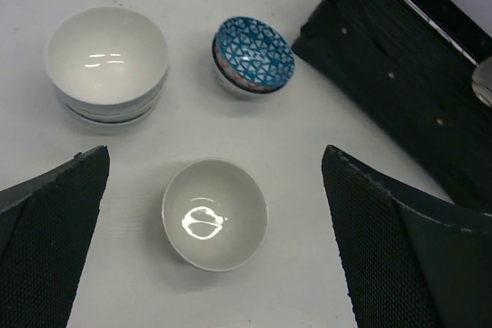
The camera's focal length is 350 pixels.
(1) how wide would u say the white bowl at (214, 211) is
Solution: ~11.4cm
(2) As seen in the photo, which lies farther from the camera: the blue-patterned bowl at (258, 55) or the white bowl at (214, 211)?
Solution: the blue-patterned bowl
